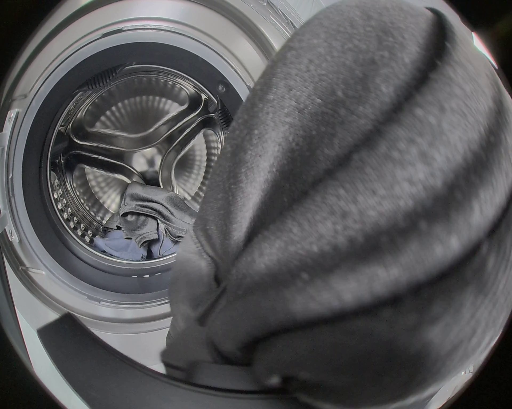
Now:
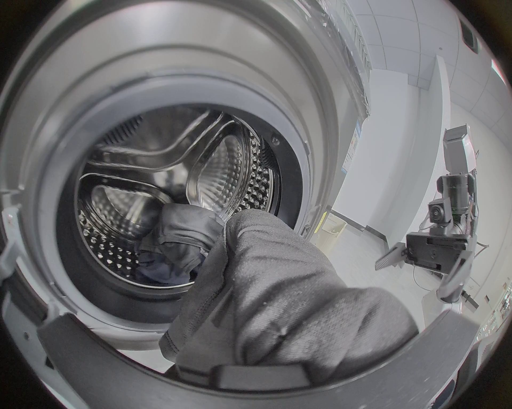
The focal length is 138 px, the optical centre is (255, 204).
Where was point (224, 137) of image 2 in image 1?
[201, 129]
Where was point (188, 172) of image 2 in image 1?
[162, 157]
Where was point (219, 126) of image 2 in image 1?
[196, 118]
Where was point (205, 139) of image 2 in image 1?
[181, 128]
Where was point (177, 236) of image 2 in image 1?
[137, 206]
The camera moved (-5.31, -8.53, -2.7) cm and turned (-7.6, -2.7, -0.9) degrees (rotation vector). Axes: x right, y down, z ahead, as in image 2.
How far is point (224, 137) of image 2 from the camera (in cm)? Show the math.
In image 1: (201, 129)
Lens distortion: too large to triangulate
Depth by eye ≈ 38.1 cm
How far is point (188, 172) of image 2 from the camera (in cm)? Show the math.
In image 1: (162, 157)
Lens distortion: too large to triangulate
Depth by eye ≈ 32.6 cm
